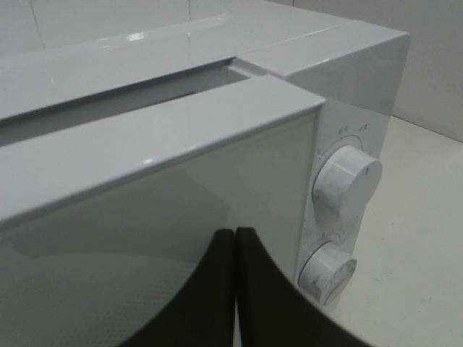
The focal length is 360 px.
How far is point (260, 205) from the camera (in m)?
0.14
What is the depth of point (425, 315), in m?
0.38
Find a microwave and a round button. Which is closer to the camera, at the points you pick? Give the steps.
Microwave: pixel (247, 124), depth ~ 11.7 cm
Round button: pixel (328, 270), depth ~ 24.8 cm
Compare the depths: 11.7 < 24.8
Closer to the camera: microwave
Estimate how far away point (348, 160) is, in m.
0.21
